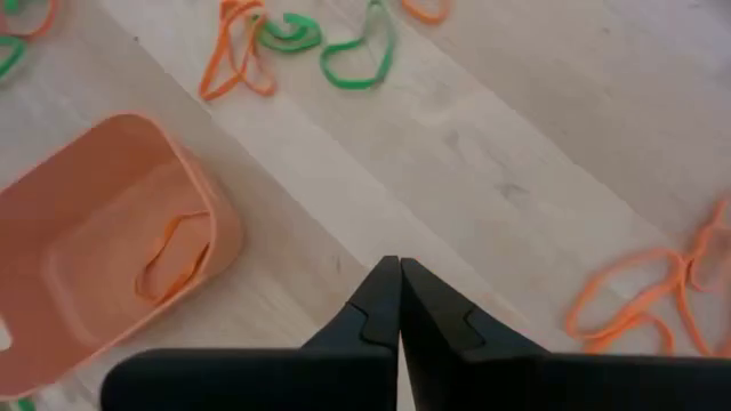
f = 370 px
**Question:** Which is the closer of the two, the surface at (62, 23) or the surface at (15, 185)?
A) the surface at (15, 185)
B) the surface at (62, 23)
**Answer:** A) the surface at (15, 185)

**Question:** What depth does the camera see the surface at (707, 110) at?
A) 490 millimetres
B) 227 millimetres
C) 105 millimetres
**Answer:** B) 227 millimetres

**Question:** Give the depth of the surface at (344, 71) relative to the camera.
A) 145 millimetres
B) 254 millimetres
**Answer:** B) 254 millimetres

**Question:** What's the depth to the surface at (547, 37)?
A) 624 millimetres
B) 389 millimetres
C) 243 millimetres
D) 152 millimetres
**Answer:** C) 243 millimetres

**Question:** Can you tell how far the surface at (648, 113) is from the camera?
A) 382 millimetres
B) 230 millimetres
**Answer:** B) 230 millimetres

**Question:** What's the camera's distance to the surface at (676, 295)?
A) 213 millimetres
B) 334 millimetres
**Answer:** A) 213 millimetres

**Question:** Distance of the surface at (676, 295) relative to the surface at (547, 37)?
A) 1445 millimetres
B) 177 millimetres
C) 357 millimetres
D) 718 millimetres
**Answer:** B) 177 millimetres

